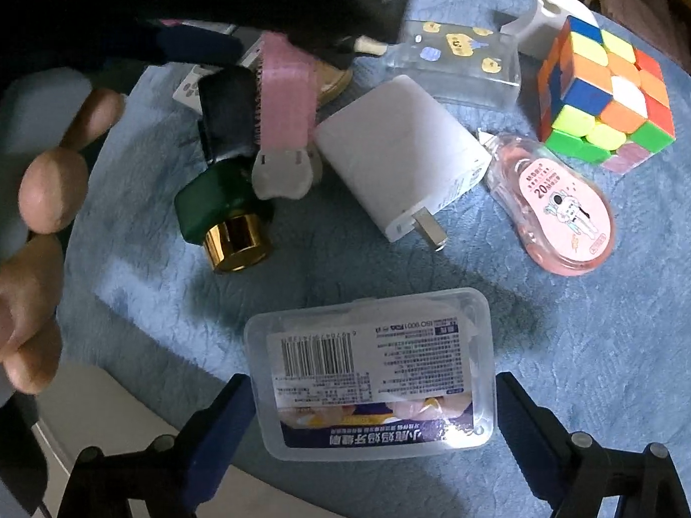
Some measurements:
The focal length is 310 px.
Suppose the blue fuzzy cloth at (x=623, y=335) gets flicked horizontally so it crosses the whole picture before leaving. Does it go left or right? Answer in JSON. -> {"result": "left"}
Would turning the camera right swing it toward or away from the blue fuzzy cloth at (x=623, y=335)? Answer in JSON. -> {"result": "toward"}
